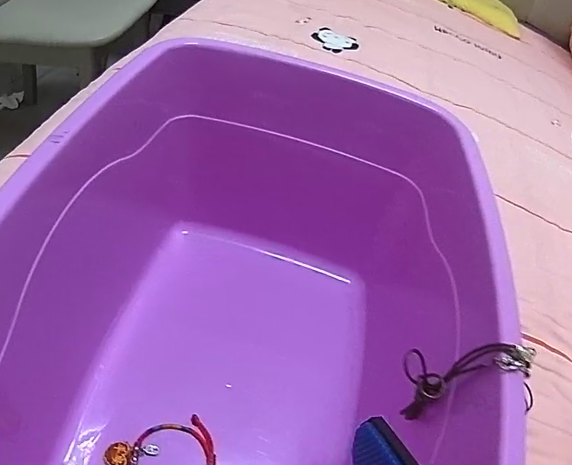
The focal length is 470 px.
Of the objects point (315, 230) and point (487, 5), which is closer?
point (315, 230)

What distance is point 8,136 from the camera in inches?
46.96

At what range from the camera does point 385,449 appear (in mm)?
97

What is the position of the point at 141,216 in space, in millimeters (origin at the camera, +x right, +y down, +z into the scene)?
(-115, -14, 362)

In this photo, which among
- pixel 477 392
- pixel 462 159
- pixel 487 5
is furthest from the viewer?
pixel 487 5

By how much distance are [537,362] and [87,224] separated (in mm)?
449

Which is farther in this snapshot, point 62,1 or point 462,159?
point 62,1

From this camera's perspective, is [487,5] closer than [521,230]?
No

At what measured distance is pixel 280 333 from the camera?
1.274 ft

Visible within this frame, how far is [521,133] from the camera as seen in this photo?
80.4 centimetres

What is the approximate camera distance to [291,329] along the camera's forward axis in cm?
39.4

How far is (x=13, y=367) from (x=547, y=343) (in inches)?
20.01

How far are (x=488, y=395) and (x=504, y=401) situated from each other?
0.043ft

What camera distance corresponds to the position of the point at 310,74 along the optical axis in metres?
0.349

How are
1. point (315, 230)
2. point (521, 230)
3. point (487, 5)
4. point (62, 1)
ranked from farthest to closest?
1. point (487, 5)
2. point (62, 1)
3. point (521, 230)
4. point (315, 230)

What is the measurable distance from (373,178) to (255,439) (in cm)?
22.7

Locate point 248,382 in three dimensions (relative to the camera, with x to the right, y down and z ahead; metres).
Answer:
(-0.027, 0.116, 0.350)

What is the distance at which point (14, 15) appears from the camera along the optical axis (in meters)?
0.860

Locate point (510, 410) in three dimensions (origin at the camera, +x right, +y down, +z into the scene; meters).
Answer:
(0.099, 0.069, 0.172)

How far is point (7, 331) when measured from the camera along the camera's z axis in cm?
19.8

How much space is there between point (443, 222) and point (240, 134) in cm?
17.9

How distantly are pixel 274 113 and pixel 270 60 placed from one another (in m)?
0.045

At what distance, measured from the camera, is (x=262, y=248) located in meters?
0.447
